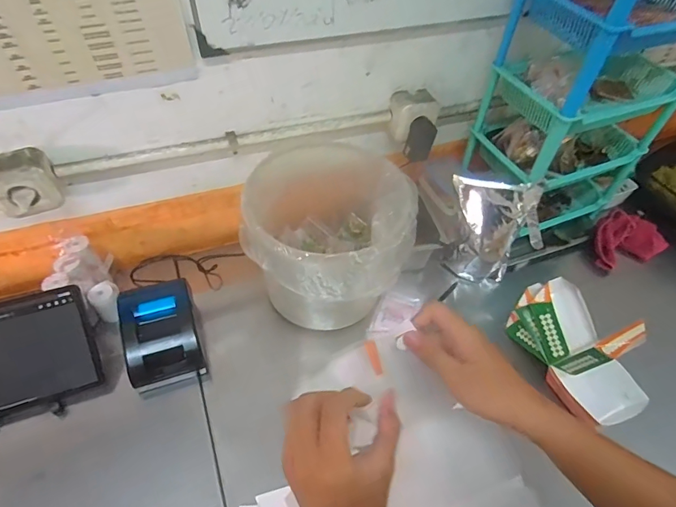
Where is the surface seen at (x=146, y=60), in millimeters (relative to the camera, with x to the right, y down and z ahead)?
(-259, -261, 579)

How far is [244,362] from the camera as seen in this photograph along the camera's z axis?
0.858 meters

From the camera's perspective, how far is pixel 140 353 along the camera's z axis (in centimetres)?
66.1

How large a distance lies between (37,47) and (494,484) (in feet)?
2.658

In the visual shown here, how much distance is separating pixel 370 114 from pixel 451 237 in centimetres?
29.2

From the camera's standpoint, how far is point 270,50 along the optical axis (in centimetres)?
62.5

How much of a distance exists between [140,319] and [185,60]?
1.315 feet

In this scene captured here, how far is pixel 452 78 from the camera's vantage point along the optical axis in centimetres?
81.0

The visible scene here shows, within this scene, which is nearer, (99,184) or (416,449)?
(416,449)

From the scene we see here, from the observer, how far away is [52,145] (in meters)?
0.628

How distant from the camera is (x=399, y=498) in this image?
59.1cm

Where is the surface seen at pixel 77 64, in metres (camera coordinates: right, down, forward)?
(-0.334, -0.244, 0.552)

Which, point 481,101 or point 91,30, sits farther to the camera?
point 481,101

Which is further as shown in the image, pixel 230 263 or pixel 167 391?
pixel 230 263

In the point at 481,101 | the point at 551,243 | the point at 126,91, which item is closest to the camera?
the point at 126,91

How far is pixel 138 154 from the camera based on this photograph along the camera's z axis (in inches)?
26.09

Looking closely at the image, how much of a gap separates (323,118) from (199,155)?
0.220 meters

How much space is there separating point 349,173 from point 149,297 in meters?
0.404

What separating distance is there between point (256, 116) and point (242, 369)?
48.5 centimetres

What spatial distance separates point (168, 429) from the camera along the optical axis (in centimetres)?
69.0

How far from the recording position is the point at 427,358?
15.99 inches

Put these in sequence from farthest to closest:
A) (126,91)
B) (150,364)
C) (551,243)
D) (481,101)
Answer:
(551,243) → (481,101) → (150,364) → (126,91)

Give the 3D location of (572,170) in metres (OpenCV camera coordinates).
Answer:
(0.467, -0.166, 0.838)
